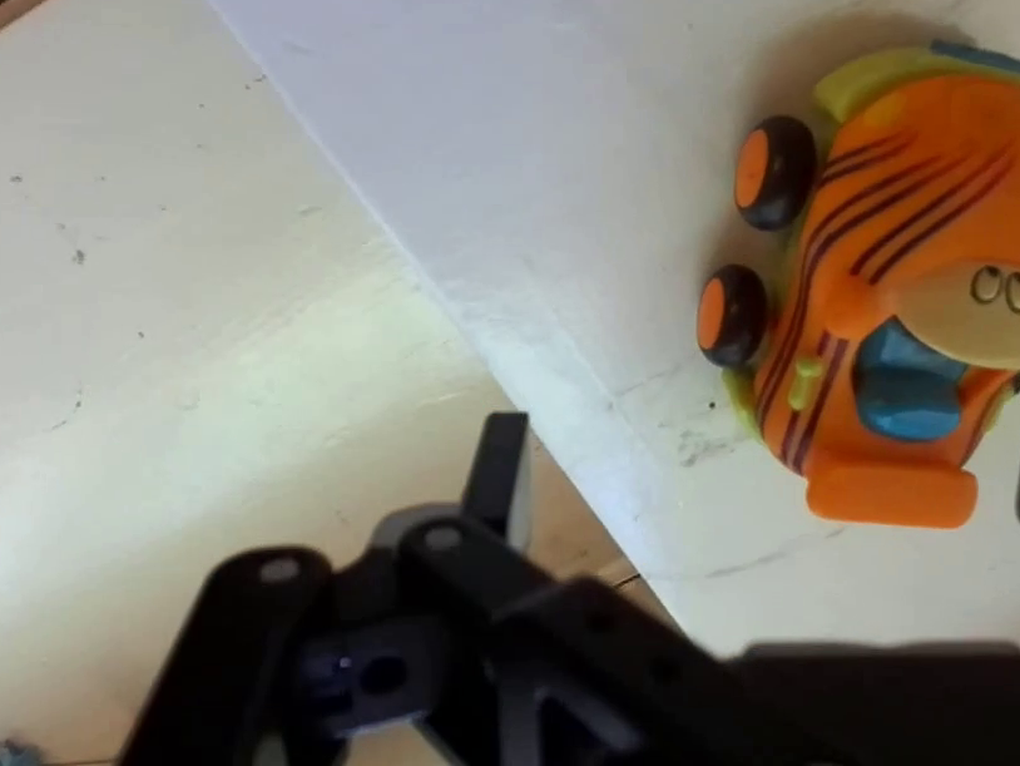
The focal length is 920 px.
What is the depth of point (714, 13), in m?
0.23
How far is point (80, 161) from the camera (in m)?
0.43
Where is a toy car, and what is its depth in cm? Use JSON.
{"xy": [956, 212], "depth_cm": 20.2}
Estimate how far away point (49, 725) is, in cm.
61.6
